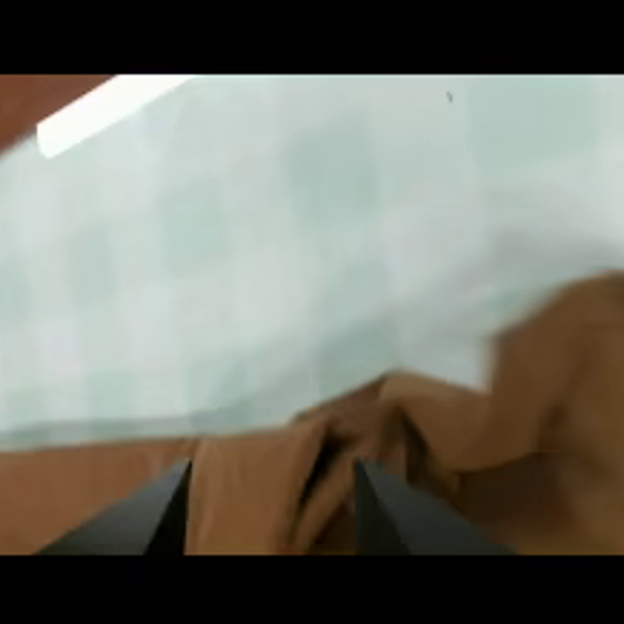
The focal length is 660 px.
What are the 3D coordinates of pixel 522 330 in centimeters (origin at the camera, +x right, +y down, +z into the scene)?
(7.1, 0.6, 22.8)

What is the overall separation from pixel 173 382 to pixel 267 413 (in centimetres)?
5.9

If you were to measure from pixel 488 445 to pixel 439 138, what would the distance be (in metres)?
0.110

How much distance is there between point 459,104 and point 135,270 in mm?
176

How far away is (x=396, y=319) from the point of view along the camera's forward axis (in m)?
0.256

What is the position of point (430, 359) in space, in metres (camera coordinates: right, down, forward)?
(0.044, 0.018, 0.249)

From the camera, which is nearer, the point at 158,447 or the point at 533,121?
the point at 533,121

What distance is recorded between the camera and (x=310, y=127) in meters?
0.272

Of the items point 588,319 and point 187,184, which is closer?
point 588,319

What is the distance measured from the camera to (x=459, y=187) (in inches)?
9.47

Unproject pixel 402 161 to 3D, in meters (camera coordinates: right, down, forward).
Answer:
(0.033, -0.056, 0.251)

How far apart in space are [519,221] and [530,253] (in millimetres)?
12

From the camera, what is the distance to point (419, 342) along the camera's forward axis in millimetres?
251

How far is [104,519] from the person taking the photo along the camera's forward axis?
14.1 centimetres

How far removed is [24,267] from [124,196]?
0.100 meters

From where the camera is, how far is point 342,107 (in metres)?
0.264

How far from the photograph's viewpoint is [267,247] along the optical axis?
0.286 m

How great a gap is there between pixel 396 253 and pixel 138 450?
0.165 m

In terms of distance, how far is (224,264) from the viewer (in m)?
0.300

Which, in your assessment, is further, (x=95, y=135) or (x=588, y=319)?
(x=95, y=135)

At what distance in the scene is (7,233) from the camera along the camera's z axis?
0.393m
